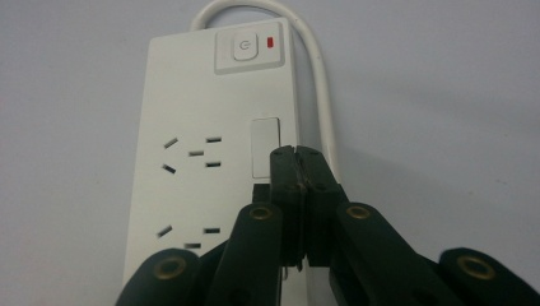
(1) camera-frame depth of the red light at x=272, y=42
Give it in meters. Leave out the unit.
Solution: 0.146
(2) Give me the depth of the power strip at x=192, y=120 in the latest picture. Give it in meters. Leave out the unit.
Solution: 0.144
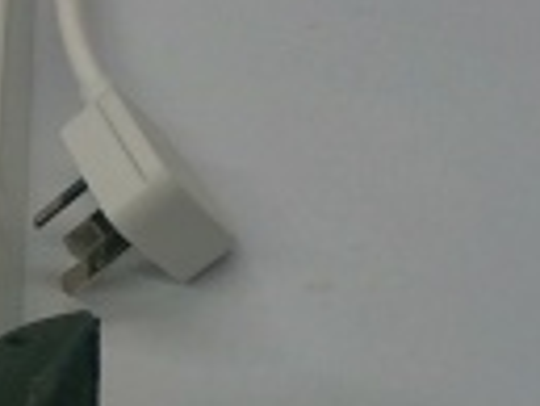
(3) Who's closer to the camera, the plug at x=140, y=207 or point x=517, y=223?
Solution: plug at x=140, y=207
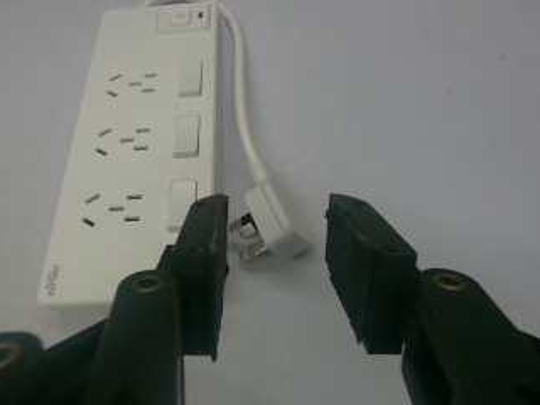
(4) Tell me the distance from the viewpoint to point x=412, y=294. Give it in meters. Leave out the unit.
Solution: 0.073
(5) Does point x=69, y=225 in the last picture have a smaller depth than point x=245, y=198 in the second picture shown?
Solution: yes
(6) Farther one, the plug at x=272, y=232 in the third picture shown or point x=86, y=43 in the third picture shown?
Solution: point x=86, y=43 in the third picture shown
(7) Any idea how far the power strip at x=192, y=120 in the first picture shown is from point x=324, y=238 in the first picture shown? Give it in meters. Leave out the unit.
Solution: 0.096
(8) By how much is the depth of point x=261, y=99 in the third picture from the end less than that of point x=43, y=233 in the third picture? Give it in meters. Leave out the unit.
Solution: 0.069
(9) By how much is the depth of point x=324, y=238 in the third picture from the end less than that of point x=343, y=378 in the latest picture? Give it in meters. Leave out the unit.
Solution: 0.097
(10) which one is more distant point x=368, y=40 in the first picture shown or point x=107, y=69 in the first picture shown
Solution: point x=107, y=69 in the first picture shown
